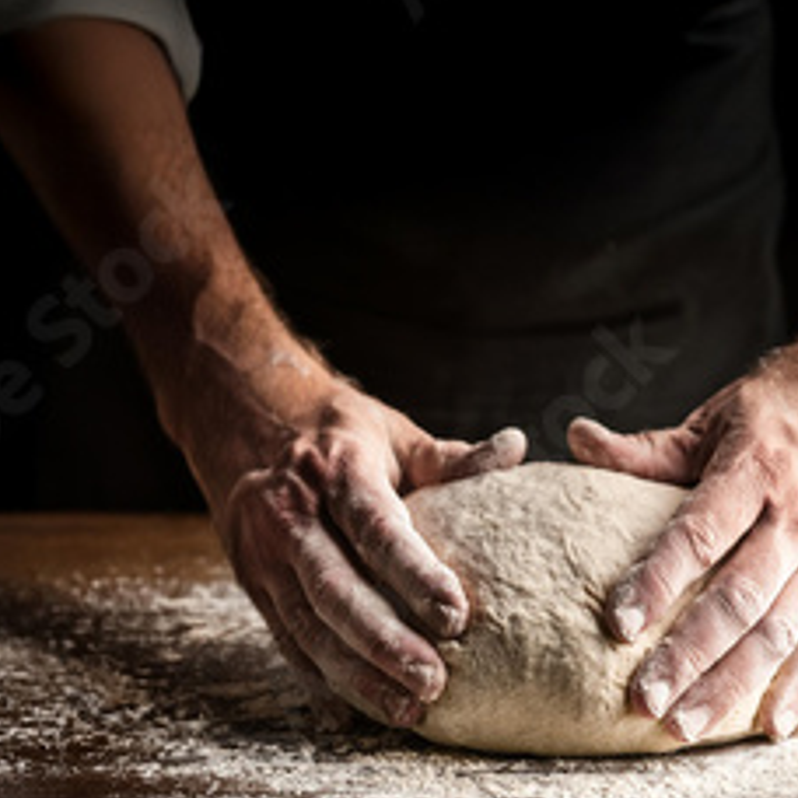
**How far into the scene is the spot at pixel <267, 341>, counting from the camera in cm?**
Approx. 120.5 cm.

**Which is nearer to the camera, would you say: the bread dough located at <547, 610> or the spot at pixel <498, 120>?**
The bread dough located at <547, 610>.

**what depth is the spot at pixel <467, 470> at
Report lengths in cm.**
Approx. 114.5 cm.

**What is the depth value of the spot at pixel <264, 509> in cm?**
Approx. 112.0 cm.

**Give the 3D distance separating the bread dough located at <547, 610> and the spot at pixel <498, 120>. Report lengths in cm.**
Approx. 48.7 cm.

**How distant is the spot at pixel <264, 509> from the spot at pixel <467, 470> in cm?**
Approx. 10.0 cm.

